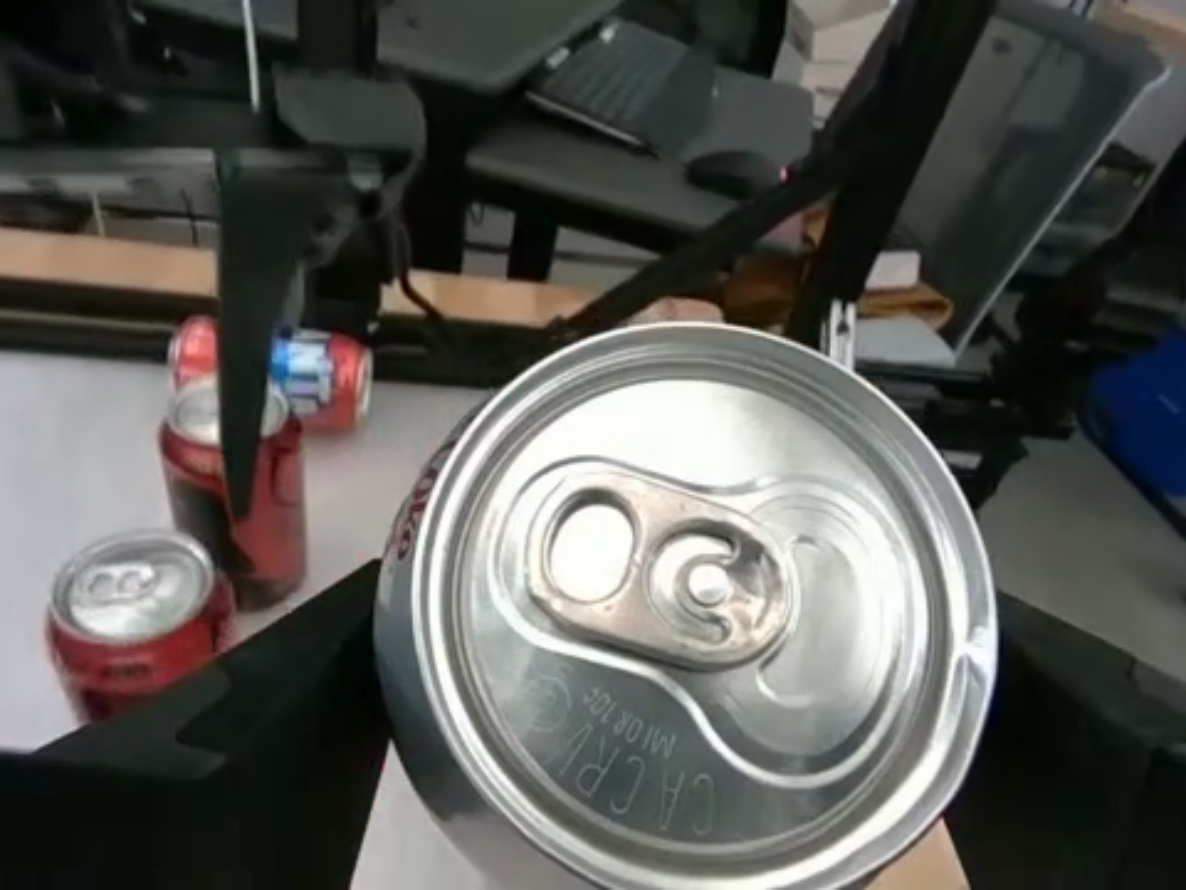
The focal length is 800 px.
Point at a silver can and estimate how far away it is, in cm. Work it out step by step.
Position in the image: (688, 631)
Endpoints: (381, 606), (992, 606)
Size in the image = 992 − 381 = 611 px
Physical size ≈ 6.2 cm
Distance from the camera = focal length × physical size ÷ size in the image = 800 × 6.2 ÷ 611 = 8.1 cm
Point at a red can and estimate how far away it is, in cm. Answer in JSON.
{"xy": [139, 604], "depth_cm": 28.6}
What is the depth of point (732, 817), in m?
0.075
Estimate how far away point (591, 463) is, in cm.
8.6
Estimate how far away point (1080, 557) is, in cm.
183.3
